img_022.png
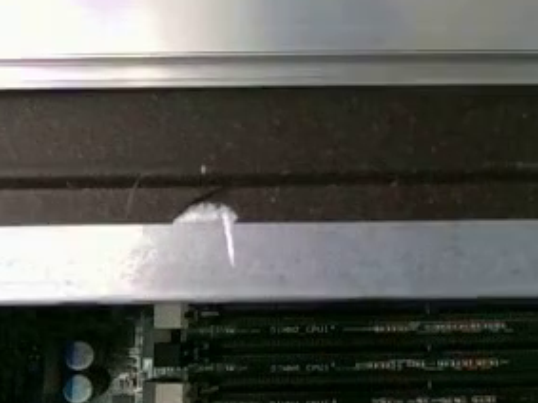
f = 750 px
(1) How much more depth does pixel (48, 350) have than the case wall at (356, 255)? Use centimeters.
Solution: 15.2 cm
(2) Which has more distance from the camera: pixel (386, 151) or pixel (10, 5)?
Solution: pixel (10, 5)
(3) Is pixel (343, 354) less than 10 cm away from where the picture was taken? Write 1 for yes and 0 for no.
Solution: 0
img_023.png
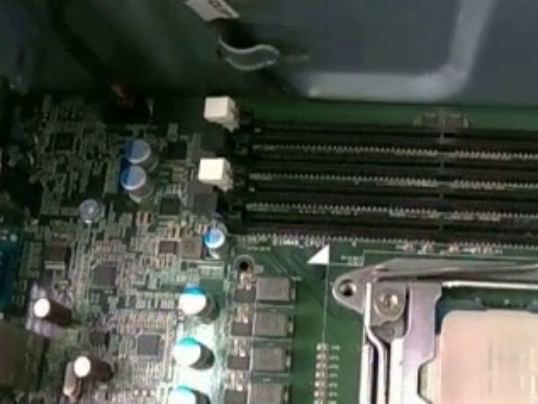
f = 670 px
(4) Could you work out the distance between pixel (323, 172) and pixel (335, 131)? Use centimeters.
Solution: 1.4 cm
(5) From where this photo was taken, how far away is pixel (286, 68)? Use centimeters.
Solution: 21.9 cm
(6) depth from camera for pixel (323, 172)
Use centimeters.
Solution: 21.3 cm
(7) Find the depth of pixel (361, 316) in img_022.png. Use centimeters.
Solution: 20.8 cm
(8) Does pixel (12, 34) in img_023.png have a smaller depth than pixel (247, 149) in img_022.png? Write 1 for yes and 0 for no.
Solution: 0
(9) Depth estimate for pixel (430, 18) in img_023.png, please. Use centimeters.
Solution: 18.7 cm
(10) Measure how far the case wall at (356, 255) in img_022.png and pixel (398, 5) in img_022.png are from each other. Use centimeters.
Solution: 19.8 cm
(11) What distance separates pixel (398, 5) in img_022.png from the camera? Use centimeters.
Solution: 24.7 cm
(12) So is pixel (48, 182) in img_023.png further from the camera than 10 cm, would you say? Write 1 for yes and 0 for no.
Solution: 1
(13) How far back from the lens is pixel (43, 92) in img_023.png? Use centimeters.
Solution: 23.9 cm
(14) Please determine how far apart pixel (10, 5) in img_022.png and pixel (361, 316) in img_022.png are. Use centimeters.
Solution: 15.6 cm
